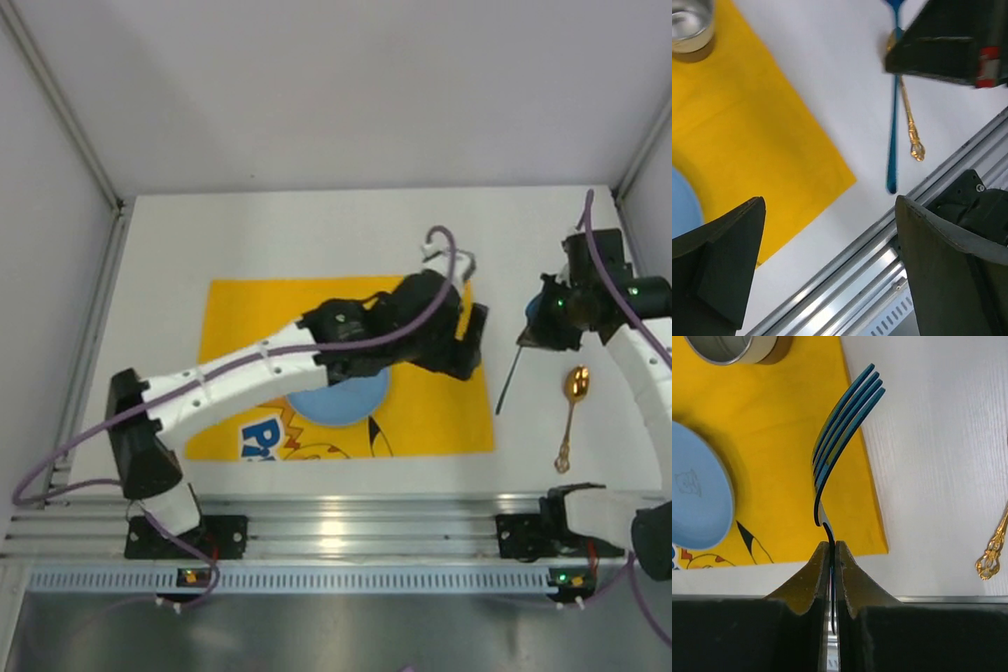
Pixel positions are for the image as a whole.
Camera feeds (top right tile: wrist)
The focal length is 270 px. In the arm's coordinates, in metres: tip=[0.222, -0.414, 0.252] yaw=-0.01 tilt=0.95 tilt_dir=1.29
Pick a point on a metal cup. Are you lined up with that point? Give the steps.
Metal cup: at (673, 25)
Where the gripper would land if lowered straight down: (772, 188)
Error right in the picture ≈ -0.120 m
Error up in the picture ≈ 0.197 m
Picture right, in the arm's axes = (cos(yaw), sin(yaw)) = (cos(-0.01), sin(-0.01)) = (1.000, -0.010)
Picture up, in the arm's axes = (-sin(yaw), cos(yaw)) = (0.010, 1.000)
Move = error right × picture right + error up × picture up = -0.120 × (1.000, -0.010) + 0.197 × (0.010, 1.000) = (-0.118, 0.198) m
New position = tip + move = (0.222, -0.414) + (-0.118, 0.198) = (0.104, -0.216) m
Length of the move = √((-0.118)² + 0.198²) = 0.230 m
Lined up (within 0.02 m)? 0.230 ≥ 0.02, so no
